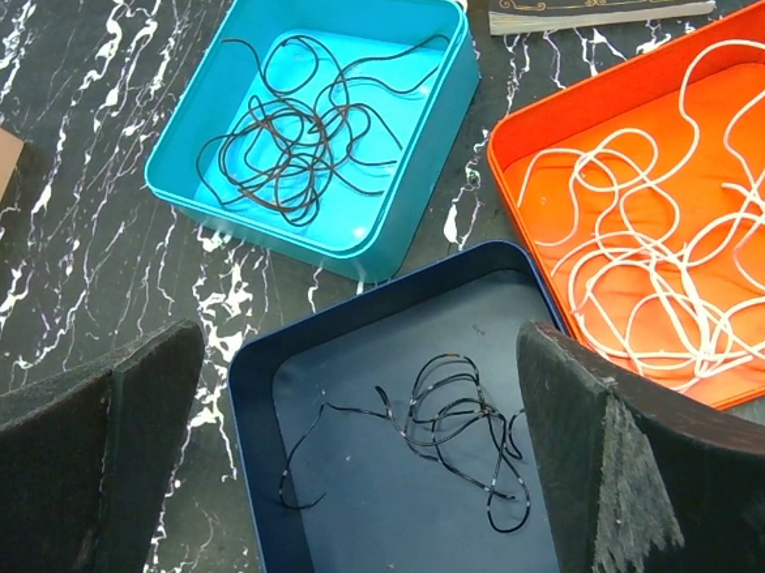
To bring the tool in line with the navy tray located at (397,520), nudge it right.
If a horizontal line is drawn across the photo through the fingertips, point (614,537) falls below it.
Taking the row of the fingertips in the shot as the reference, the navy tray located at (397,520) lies below it.
